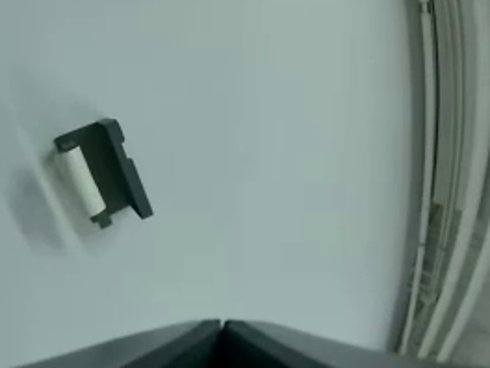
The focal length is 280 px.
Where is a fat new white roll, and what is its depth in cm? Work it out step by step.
Position in the image: (84, 183)
Edge pixels: (68, 149), (97, 214)
Apparent size = √((97 - 68)² + (214 - 149)²) = 71 px
Real size ≈ 10.1 cm
Depth = focal length × real size / apparent size = 280 × 10.1 / 71 = 39.8 cm
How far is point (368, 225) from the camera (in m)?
1.014
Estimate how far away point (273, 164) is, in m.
0.668
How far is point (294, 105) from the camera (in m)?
0.668
